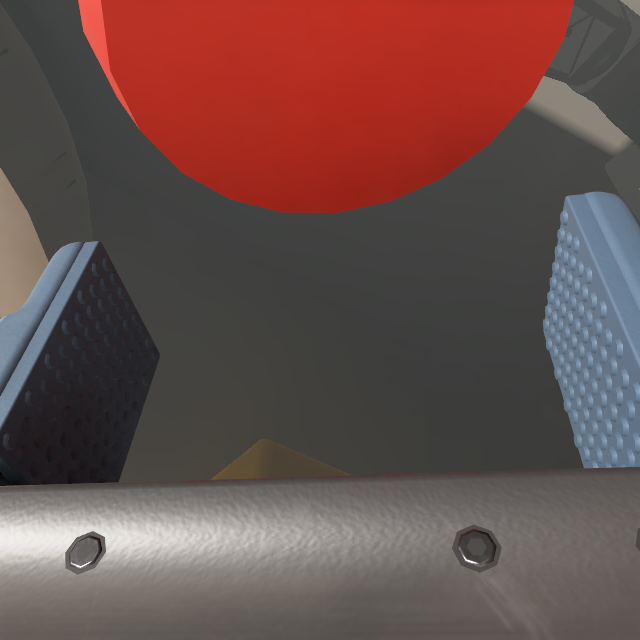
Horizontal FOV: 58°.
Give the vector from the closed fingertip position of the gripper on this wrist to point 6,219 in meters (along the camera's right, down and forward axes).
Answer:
(-0.101, -0.024, 0.051)

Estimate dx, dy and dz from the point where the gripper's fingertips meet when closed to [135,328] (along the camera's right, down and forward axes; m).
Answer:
(-0.047, 0.010, 0.007)

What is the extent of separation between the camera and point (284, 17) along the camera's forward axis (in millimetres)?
94

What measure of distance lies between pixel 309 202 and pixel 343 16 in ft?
0.140

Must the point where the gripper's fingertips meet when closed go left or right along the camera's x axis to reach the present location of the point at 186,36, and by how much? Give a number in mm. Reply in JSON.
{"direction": "left", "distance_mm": 24}

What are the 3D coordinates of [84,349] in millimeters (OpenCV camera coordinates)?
(-47, 6, 116)

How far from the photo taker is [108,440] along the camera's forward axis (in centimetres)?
12.1

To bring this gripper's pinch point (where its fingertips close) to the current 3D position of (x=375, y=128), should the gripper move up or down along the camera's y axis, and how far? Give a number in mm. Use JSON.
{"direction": "up", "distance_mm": 31}

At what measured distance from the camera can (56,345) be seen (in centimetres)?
10.7

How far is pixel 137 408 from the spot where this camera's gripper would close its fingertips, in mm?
53

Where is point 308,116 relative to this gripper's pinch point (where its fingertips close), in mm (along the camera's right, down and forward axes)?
(-5, -31, -21)

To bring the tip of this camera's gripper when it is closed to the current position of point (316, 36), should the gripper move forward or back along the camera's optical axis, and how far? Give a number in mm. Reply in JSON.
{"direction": "back", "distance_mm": 34}

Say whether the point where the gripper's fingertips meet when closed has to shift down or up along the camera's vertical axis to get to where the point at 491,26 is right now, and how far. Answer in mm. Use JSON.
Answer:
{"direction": "up", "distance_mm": 43}

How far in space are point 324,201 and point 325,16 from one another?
0.043 m

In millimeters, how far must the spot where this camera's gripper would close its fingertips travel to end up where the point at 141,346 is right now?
48

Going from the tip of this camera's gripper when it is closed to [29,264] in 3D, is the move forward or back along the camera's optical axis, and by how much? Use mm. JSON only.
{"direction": "forward", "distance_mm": 65}

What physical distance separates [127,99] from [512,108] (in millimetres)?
74

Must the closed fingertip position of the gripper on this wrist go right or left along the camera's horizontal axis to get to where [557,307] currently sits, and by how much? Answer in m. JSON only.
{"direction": "right", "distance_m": 0.047}

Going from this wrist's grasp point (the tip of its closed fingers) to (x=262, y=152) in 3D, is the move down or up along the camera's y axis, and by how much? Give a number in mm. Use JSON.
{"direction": "up", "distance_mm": 26}

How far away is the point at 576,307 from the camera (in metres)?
0.106
